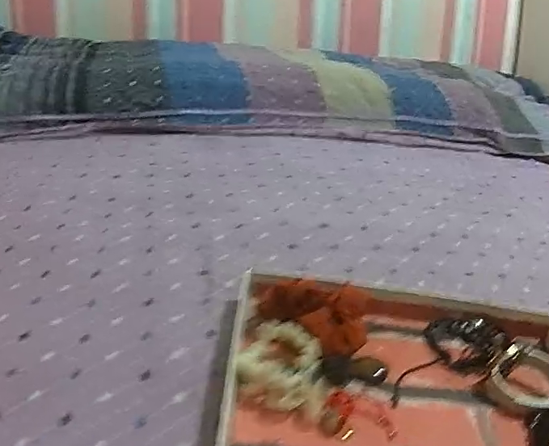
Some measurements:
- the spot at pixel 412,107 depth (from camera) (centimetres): 110.5
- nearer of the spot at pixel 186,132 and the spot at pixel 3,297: spot at pixel 3,297
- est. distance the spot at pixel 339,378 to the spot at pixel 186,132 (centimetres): 71.3
